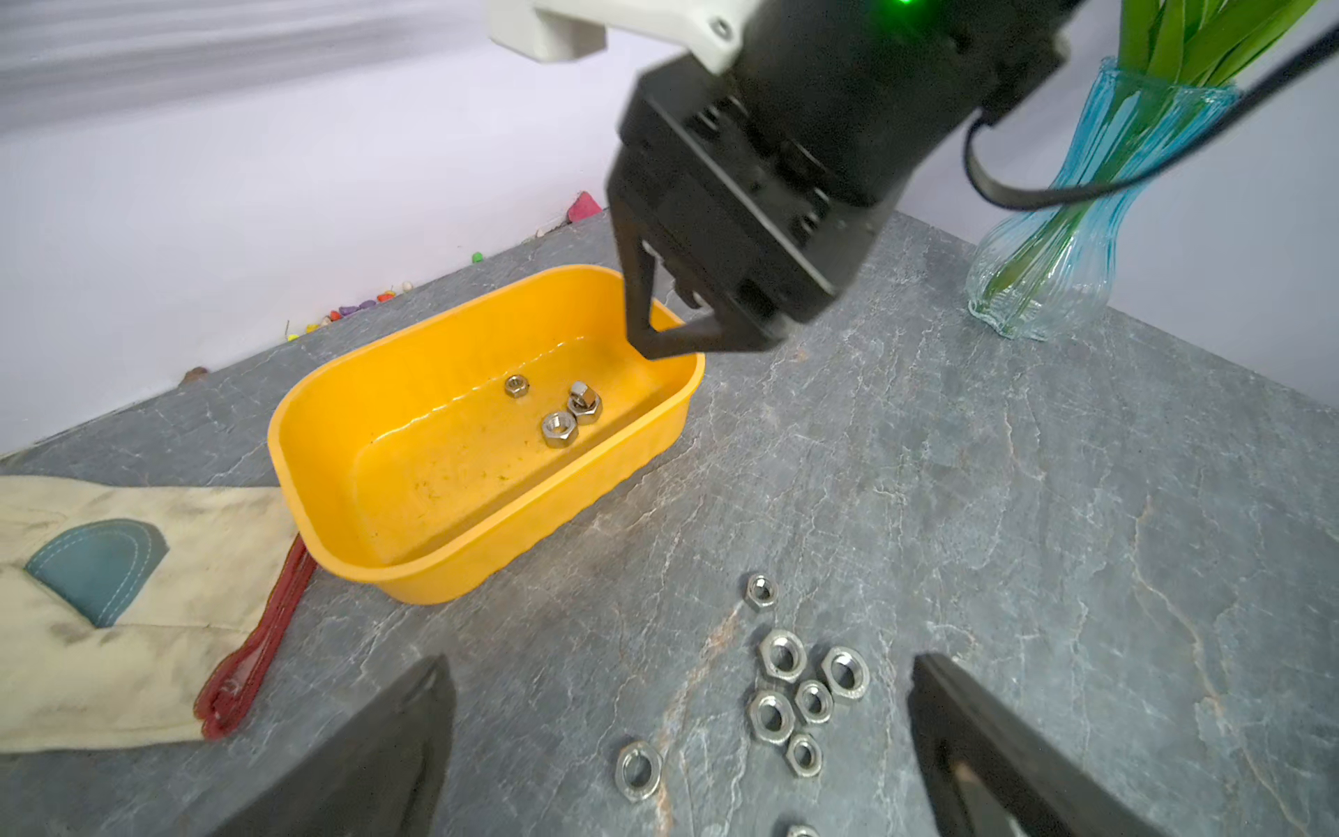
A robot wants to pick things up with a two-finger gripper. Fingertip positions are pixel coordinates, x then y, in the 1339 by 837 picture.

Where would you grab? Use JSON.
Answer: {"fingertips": [[733, 731], [878, 674]]}

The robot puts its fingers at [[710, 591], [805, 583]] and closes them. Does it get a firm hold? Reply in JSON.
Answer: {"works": true}

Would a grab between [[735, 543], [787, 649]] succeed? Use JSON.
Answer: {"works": false, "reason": "blocked"}

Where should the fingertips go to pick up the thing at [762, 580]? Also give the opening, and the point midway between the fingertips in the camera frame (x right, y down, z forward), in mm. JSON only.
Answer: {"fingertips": [[707, 603], [808, 582]], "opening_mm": 64, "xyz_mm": [51, 102, 284]}

